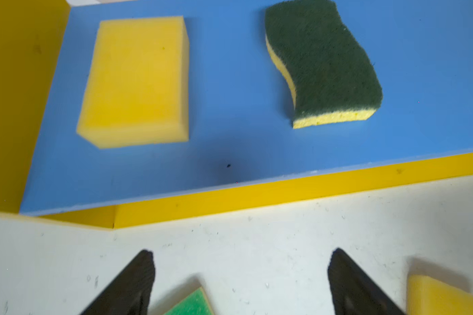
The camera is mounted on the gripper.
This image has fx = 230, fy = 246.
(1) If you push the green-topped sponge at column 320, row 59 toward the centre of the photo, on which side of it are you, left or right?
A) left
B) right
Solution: B) right
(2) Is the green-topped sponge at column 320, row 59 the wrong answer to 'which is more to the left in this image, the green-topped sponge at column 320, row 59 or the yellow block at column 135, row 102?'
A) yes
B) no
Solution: A) yes
